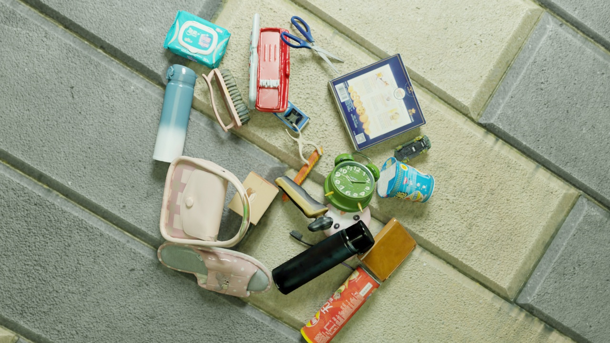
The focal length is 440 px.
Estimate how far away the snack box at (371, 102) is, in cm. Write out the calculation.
Opposite edges: (341, 116), (412, 88)
Actual size across the view ≈ 18.4 cm
Apparent size = √((412 − 341)² + (116 − 88)²) = 76 px
Distance = focal length × actual size / apparent size = 440 × 18.4 / 76 = 106.5 cm
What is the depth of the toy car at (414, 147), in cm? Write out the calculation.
Opposite edges: (395, 158), (429, 139)
Actual size across the view ≈ 9.3 cm
Apparent size = √((429 − 395)² + (158 − 139)²) = 39 px
Distance = focal length × actual size / apparent size = 440 × 9.3 / 39 = 104.9 cm
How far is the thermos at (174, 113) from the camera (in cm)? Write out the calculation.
Opposite edges: (183, 66), (166, 162)
Actual size across the view ≈ 22.2 cm
Apparent size = √((183 − 166)² + (162 − 66)²) = 97 px
Distance = focal length × actual size / apparent size = 440 × 22.2 / 97 = 100.7 cm
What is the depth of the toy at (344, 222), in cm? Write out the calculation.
Opposite edges: (325, 215), (370, 215)
Actual size across the view ≈ 10.9 cm
Apparent size = 370 − 325 = 45 px
Distance = focal length × actual size / apparent size = 440 × 10.9 / 45 = 106.6 cm
